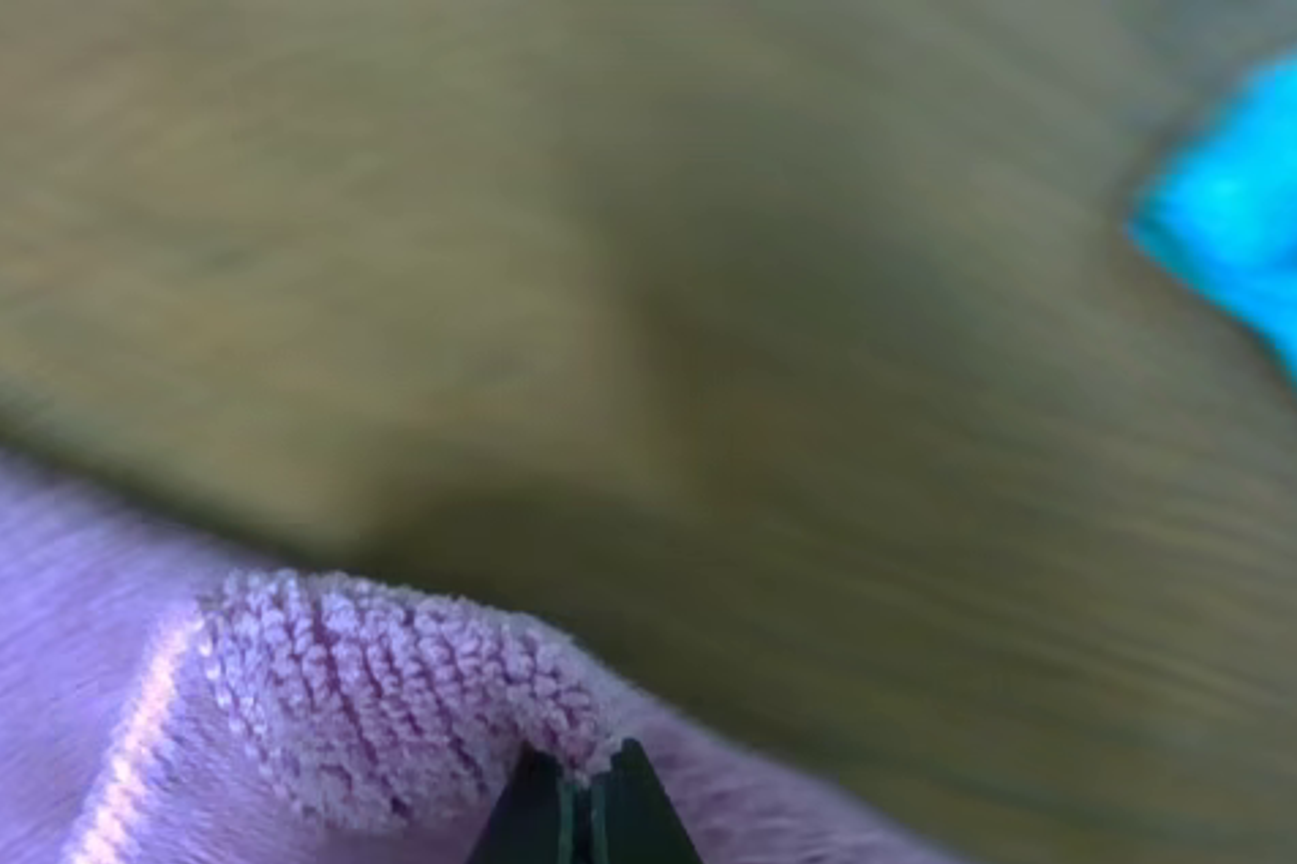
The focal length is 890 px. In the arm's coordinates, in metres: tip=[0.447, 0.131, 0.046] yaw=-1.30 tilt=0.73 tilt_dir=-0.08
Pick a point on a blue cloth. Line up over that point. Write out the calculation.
Blue cloth: pixel (1295, 216)
Where the gripper would land: (470, 773)
Error right in the picture ~ 0.200 m
Error up in the picture ~ 0.129 m
Picture right, in the arm's axes = (cos(yaw), sin(yaw)) = (cos(-1.30), sin(-1.30)) = (0.267, -0.964)
Picture up, in the arm's axes = (-sin(yaw), cos(yaw)) = (0.964, 0.267)
Move = error right * picture right + error up * picture up = 0.200 * (0.267, -0.964) + 0.129 * (0.964, 0.267) = (0.178, -0.158) m
Goal = tip + move = (0.447, 0.131) + (0.178, -0.158) = (0.625, -0.027) m
Length of the move = sqrt(0.178**2 + (-0.158)**2) = 0.238 m
Lined up before moving (within 0.02 m)? 0.238 >= 0.02, so no
